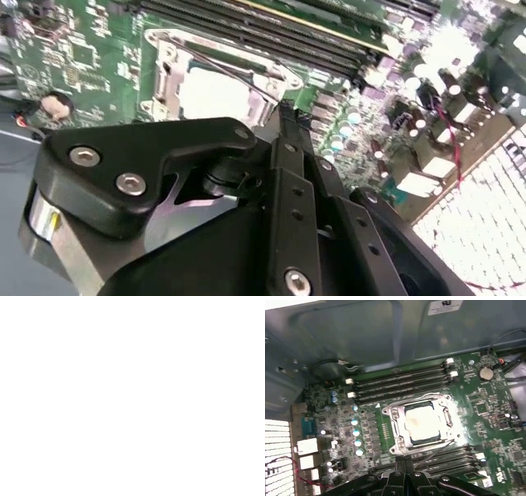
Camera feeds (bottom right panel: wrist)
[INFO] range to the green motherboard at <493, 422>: 232 mm
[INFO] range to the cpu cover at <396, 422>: 226 mm
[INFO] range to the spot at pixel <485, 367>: 243 mm
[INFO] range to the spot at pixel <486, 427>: 230 mm
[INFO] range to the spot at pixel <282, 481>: 166 mm
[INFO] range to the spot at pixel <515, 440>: 227 mm
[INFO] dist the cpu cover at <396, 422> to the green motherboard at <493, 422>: 140 mm
